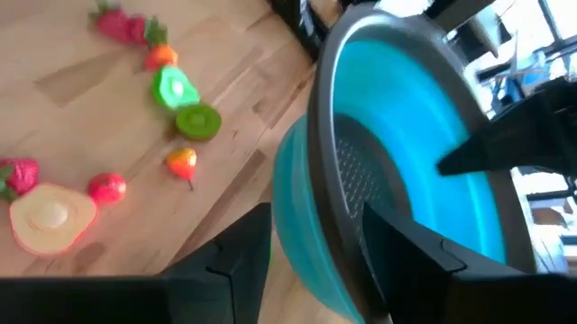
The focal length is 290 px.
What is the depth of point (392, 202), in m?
0.196
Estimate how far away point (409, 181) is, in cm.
20.9
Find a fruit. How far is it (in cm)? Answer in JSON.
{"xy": [199, 121], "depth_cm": 33.6}
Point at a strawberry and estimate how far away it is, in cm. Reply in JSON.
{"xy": [19, 169], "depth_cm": 23.4}
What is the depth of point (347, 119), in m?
0.189
